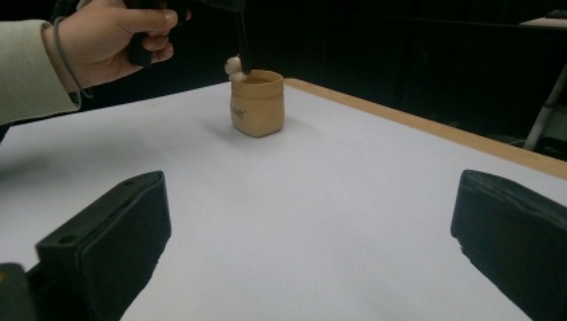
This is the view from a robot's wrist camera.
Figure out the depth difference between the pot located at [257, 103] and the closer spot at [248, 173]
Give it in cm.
5.3 cm.
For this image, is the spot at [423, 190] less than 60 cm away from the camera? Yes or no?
Yes.
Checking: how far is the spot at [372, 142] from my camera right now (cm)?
40.4 cm.
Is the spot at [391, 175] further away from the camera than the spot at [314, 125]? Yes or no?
No.
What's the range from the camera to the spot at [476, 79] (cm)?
171.3 cm.
